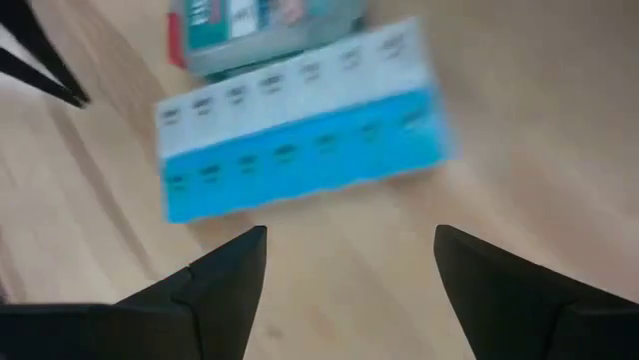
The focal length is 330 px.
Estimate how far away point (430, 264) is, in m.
0.200
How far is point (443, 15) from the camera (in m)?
0.217
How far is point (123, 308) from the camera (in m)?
0.041
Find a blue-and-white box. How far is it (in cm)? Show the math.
Pixel: (299, 148)
Edge pixels: (281, 61), (311, 193)
Size in pixels = sqrt((311 - 281)^2 + (193 - 61)^2) = 135 px
Actual size: about 8.7 cm
Distance = focal length * actual size / size in pixels = 330 * 8.7 / 135 = 21.3 cm
